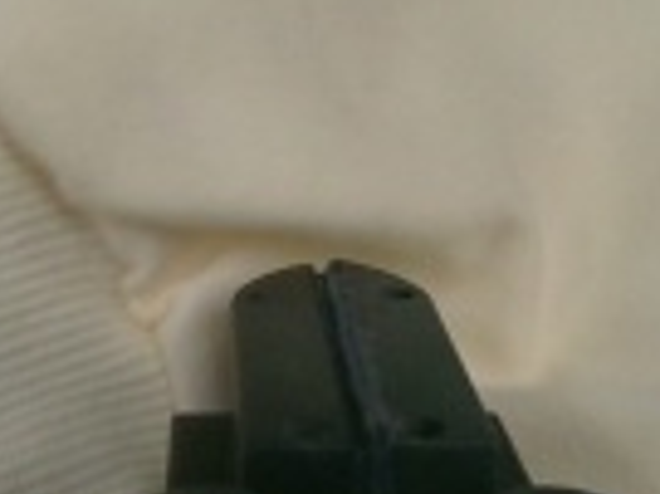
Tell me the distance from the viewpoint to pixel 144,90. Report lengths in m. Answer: 0.150 m
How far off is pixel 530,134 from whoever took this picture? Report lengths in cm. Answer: 16.6 cm
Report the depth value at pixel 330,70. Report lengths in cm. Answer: 16.1 cm
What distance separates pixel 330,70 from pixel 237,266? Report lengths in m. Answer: 0.034 m
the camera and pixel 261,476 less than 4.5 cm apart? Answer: no
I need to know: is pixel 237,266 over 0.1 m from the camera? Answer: yes
